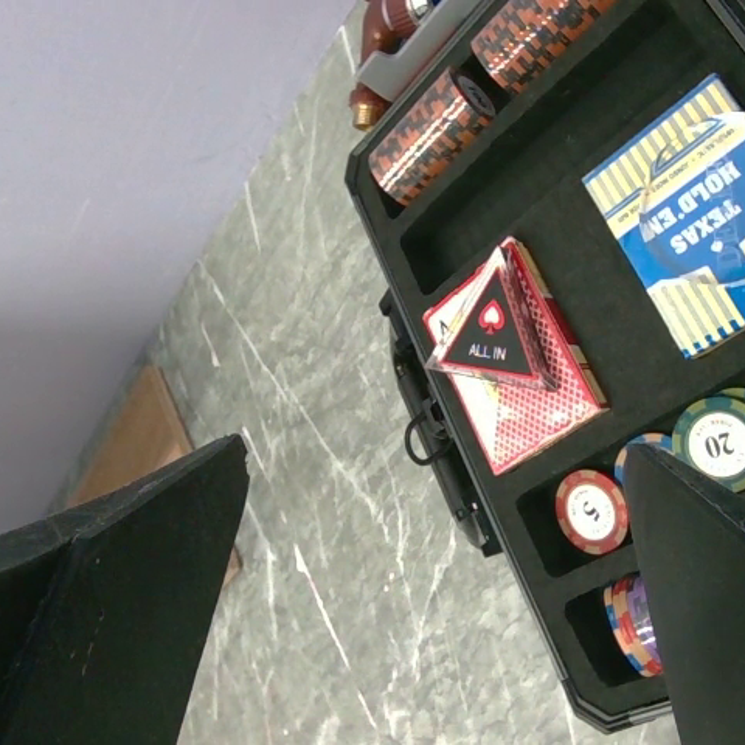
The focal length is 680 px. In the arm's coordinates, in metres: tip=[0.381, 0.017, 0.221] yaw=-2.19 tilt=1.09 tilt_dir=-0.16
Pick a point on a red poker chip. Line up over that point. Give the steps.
Red poker chip: pixel (589, 497)
Going straight down, the gripper lands at: (714, 429)
Error right in the image: about -0.060 m
Error up in the image: about -0.033 m
Image right, in the arm's axes = (cos(yaw), sin(yaw)) = (cos(-2.19), sin(-2.19)) = (-0.580, -0.814)
Image up, in the arm's axes = (-sin(yaw), cos(yaw)) = (0.814, -0.580)
Move = error right * image right + error up * image up = -0.060 * (-0.580, -0.814) + (-0.033) * (0.814, -0.580) = (0.008, 0.068) m
Goal = tip + move = (0.381, 0.017) + (0.008, 0.068) = (0.389, 0.085) m
Distance to move = sqrt(0.008^2 + 0.068^2) = 0.068 m
Lined up before moving (within 0.02 m)? 0.068 >= 0.02, so no
